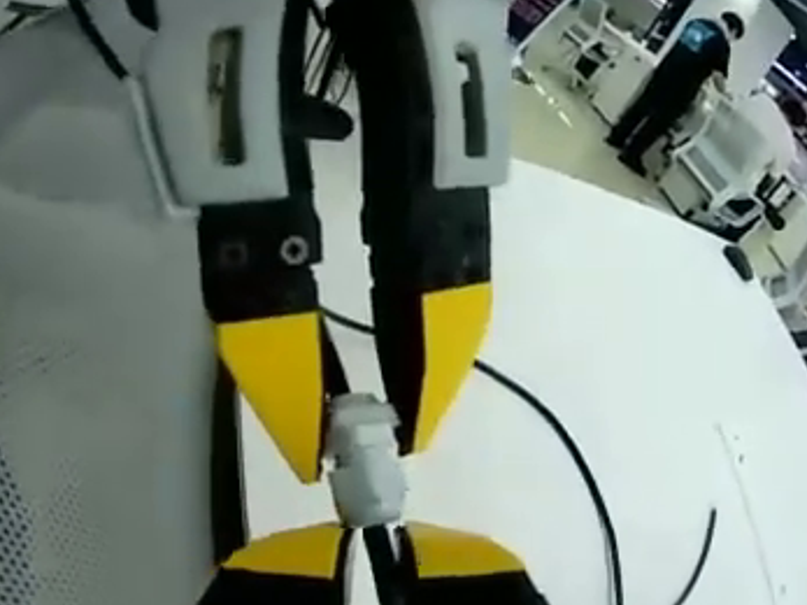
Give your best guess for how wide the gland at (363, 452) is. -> 1.6 centimeters
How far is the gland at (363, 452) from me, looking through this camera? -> 10.9 centimeters
